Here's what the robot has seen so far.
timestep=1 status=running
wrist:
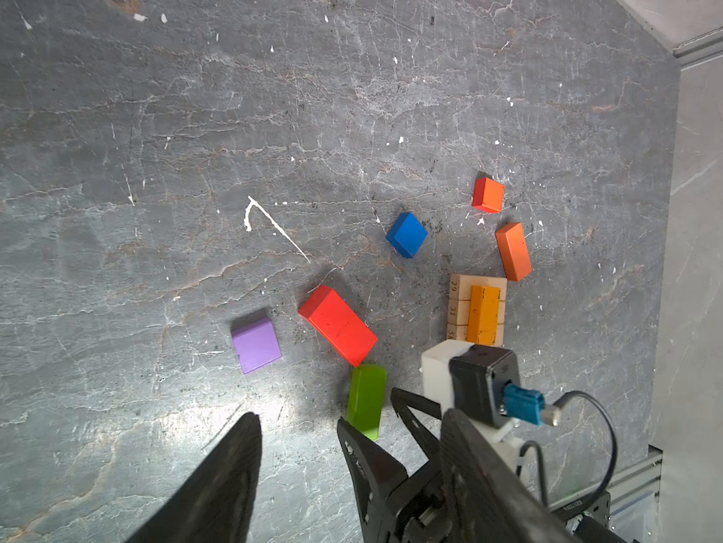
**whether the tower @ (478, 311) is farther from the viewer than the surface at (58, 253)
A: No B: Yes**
B

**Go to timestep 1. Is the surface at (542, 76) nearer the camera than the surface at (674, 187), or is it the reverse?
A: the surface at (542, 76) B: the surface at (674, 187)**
A

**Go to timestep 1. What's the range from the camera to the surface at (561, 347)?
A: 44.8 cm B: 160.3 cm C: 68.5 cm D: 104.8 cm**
A

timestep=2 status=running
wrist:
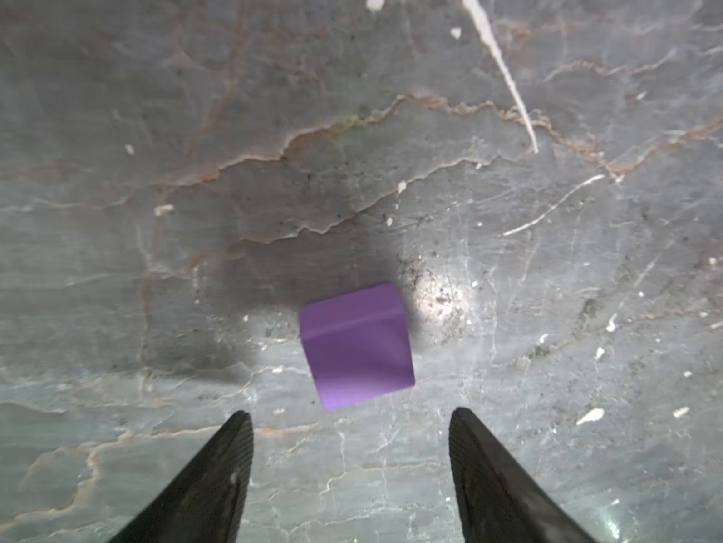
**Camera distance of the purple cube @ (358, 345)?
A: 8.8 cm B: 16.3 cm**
A

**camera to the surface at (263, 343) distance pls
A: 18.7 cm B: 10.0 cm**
B

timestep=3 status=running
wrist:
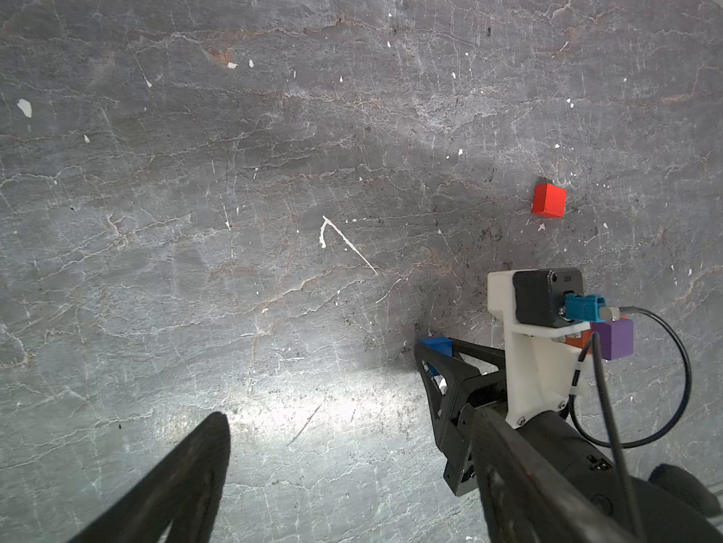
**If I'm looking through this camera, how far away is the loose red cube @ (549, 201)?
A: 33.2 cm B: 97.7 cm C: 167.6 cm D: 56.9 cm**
A

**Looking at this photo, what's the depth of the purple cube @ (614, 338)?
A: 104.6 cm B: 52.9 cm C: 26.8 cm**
C

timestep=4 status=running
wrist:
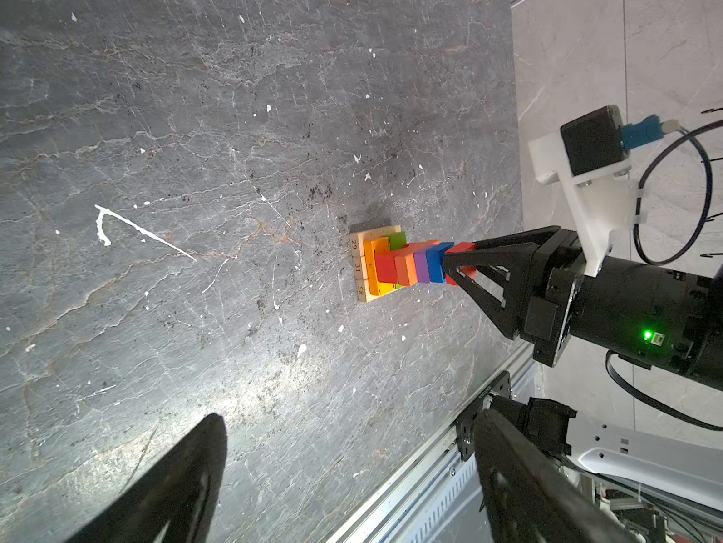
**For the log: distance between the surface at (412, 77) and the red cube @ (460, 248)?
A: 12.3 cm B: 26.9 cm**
B

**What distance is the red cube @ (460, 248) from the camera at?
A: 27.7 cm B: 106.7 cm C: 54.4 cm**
A

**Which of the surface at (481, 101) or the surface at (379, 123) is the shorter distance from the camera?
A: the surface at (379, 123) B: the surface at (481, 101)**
A

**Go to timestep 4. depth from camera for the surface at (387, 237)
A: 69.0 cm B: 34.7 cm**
B

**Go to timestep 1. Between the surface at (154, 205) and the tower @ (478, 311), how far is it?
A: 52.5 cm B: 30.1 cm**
B

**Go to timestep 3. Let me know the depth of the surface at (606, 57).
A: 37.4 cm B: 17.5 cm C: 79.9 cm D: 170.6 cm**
A

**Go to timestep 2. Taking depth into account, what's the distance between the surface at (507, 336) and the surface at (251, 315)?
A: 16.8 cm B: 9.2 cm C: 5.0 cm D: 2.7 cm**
B

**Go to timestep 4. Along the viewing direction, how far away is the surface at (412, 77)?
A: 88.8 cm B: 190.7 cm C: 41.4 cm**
C

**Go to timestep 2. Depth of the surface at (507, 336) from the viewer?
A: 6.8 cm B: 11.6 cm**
B

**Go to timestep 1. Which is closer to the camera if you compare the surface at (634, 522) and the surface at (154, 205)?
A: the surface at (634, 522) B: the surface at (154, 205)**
B

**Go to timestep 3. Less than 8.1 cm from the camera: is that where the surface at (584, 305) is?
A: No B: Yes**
A

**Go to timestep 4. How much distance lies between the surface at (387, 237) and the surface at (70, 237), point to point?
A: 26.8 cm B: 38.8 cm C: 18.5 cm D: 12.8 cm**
A

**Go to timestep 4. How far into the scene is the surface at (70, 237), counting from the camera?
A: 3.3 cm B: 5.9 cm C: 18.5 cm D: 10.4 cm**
C

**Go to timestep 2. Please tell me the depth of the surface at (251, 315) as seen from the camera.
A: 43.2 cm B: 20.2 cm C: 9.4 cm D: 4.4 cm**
C

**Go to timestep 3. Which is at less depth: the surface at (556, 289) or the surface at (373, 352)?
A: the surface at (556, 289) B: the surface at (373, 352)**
A

